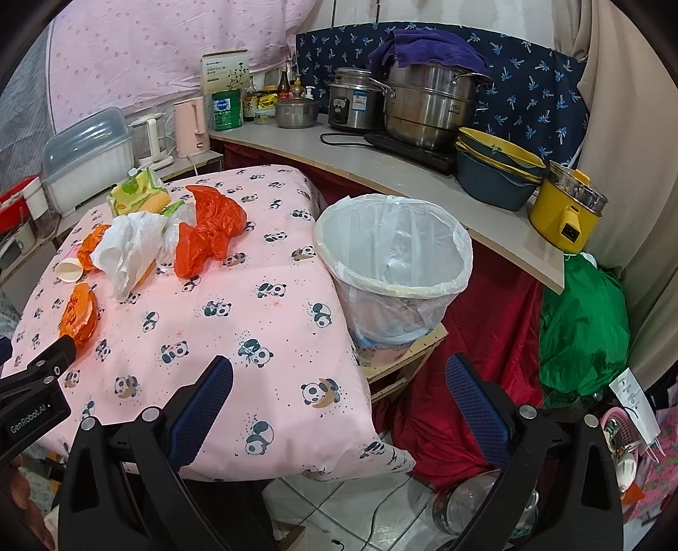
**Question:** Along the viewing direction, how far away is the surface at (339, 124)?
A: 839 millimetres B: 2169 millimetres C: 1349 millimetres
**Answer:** A

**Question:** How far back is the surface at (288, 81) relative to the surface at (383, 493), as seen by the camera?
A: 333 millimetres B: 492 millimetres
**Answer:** A

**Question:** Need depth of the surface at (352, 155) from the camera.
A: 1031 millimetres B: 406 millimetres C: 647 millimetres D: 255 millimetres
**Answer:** C

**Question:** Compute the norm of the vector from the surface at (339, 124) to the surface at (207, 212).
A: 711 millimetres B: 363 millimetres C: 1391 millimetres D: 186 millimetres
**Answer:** A

